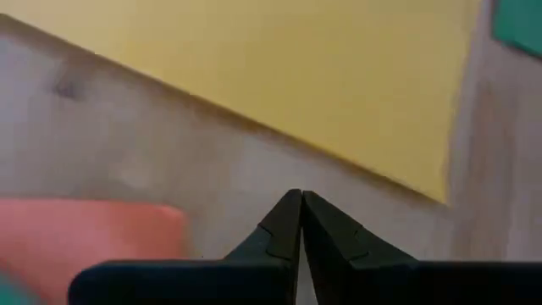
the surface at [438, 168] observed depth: 116 mm
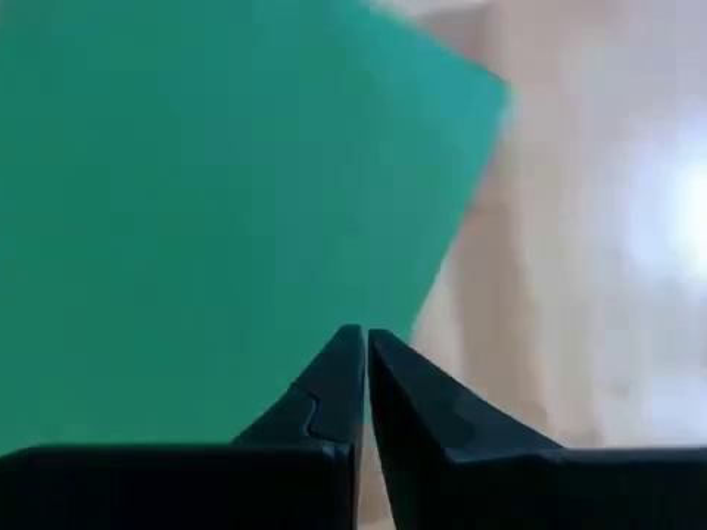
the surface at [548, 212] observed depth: 278 mm
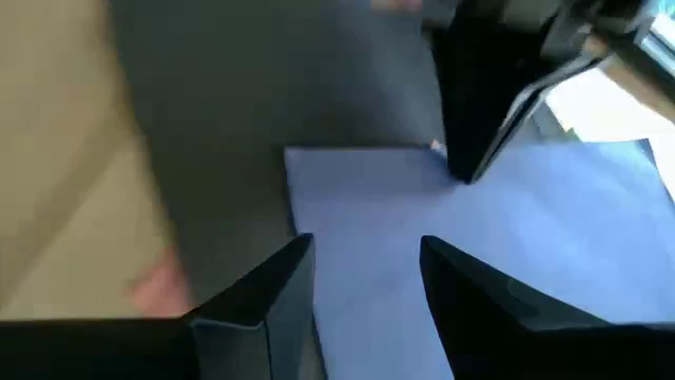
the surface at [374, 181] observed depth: 154 mm
